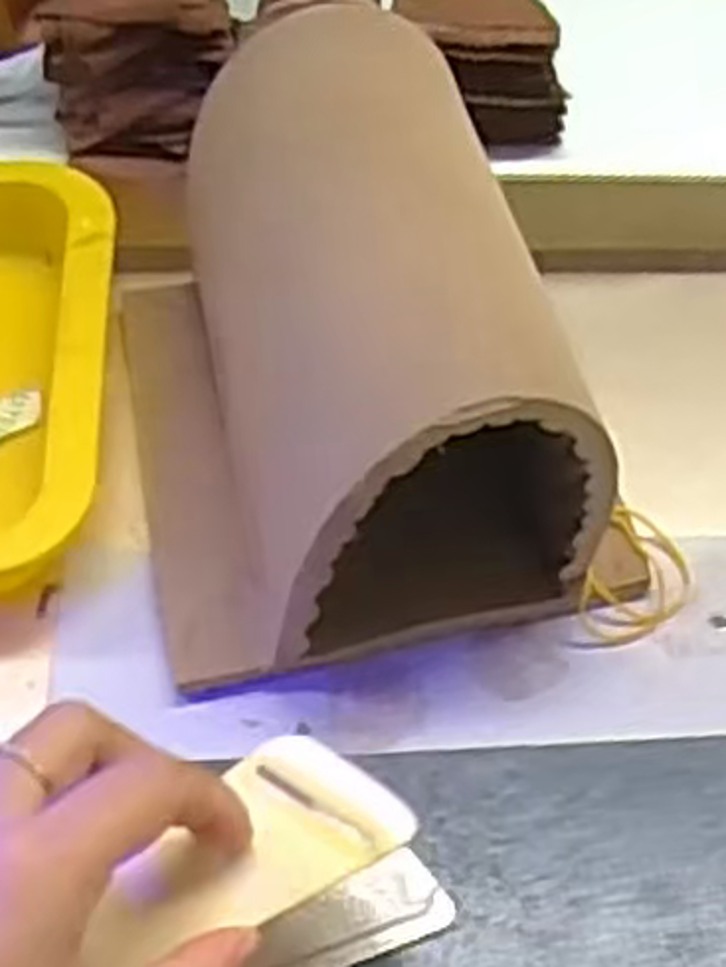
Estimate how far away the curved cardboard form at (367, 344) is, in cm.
45.5
